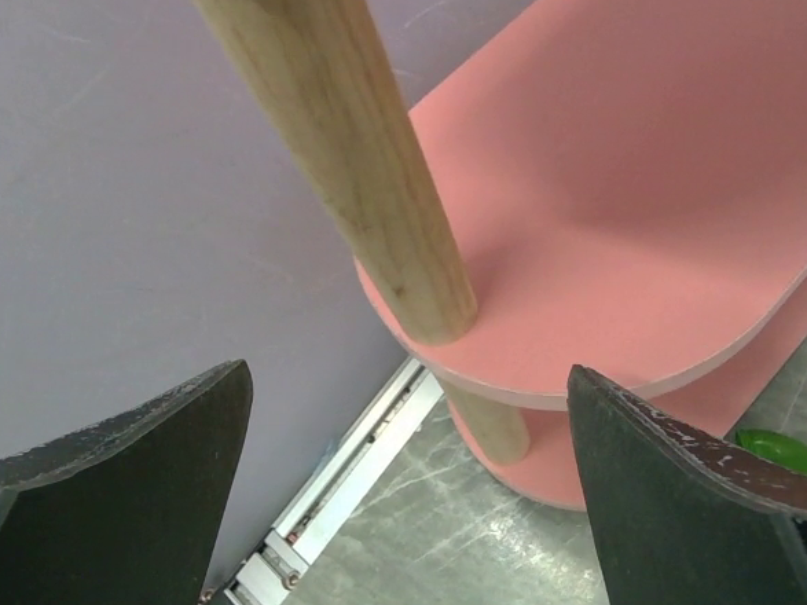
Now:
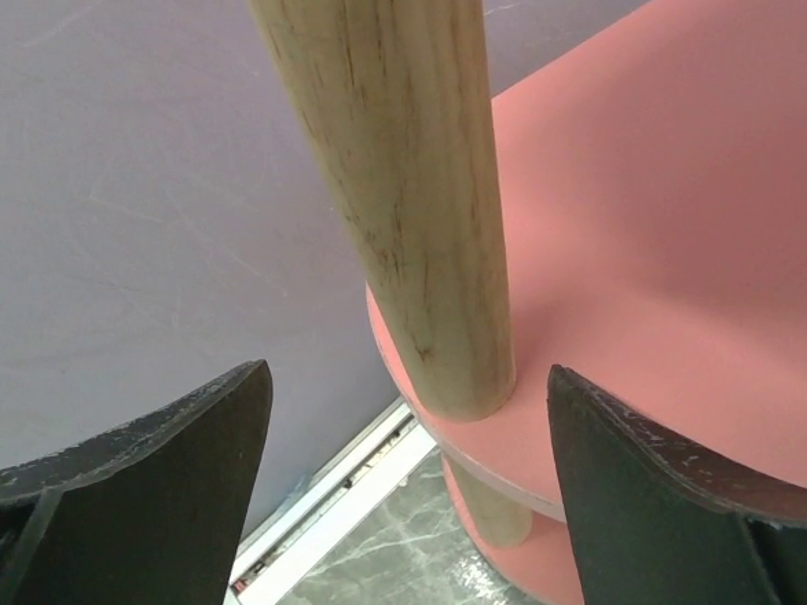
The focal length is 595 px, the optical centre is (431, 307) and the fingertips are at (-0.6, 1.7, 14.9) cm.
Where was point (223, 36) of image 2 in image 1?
[207, 73]
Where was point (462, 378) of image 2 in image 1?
[432, 308]
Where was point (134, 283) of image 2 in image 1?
[166, 287]
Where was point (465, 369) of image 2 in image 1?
[432, 299]
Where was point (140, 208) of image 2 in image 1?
[163, 224]
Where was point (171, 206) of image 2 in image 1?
[187, 219]
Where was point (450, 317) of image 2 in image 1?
[410, 261]
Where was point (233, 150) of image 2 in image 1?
[229, 164]
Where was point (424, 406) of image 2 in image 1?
[409, 337]
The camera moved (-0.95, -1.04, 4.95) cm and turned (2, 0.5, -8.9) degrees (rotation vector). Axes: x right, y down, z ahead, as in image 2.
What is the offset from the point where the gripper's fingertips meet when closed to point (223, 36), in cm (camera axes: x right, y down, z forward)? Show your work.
Match in image 1: (207, 73)
Lens distortion: small
With the camera's turn undone = (207, 73) rotated by (-2, -0.5, 8.9) degrees = (241, 64)
Parallax in y = 64 − 36 = 28 px
Pixels from centre = 64 − 307 = -243 px
Depth = (focal length × move down − pixels from centre × move ahead) ÷ parallax = (595 × (-1.04) − (-243) × 4.95) ÷ 28 = (-618.8 − (-1202.85)) ÷ 28 = 584.05 ÷ 28 = 20.9 cm
Right of the camera = (x − centre x) × depth ÷ focal length = (223 − 431) × 20.9 ÷ 595 = -7.3 cm
Down from the camera = (y − centre y) × depth ÷ focal length = (36 − 307) × 20.9 ÷ 595 = -9.5 cm
From the fingertips = (right, down, depth) − fingertips = (-7.3, -9.5, 20.9) − (-0.6, 1.7, 14.9) = (-6.7, -11.2, 6.0) cm
If I closed now, would that point be between the fingertips? no
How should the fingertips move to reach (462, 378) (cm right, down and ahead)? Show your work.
Match in image 1: (432, 308)
Lens distortion: small
With the camera's turn undone = (432, 308) rotated by (-2, -0.5, 8.9) degrees = (425, 328)
Parallax in y = 328 − 378 = -50 px
Pixels from centre = 328 − 307 = 21 px
Depth = (focal length × move down − pixels from centre × move ahead) ÷ parallax = (595 × (-1.04) − 21 × 4.95) ÷ (-50) = (-618.8 − 103.95) ÷ (-50) = -722.75 ÷ (-50) = 14.5 cm
Right of the camera = (x − centre x) × depth ÷ focal length = (462 − 431) × 14.5 ÷ 595 = 0.8 cm
Down from the camera = (y − centre y) × depth ÷ focal length = (378 − 307) × 14.5 ÷ 595 = 1.7 cm
From the fingertips = (right, down, depth) − fingertips = (0.8, 1.7, 14.5) − (-0.6, 1.7, 14.9) = (1.4, 0.0, -0.4) cm
If I closed now, would that point be between the fingertips? yes
